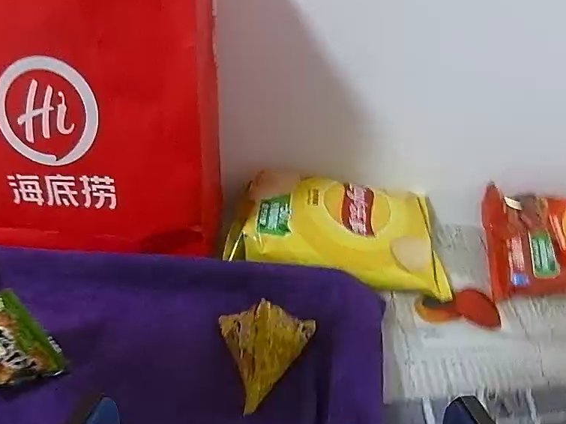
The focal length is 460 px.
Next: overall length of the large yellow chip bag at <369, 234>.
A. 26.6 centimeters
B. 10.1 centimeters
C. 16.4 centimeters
C
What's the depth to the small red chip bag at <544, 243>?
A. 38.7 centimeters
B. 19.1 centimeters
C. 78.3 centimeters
A
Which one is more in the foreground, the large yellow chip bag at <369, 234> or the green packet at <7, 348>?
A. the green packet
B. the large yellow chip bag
A
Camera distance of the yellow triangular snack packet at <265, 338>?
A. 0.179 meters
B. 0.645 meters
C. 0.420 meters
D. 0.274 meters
D
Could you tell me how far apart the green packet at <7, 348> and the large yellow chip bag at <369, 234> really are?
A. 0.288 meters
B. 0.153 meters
A
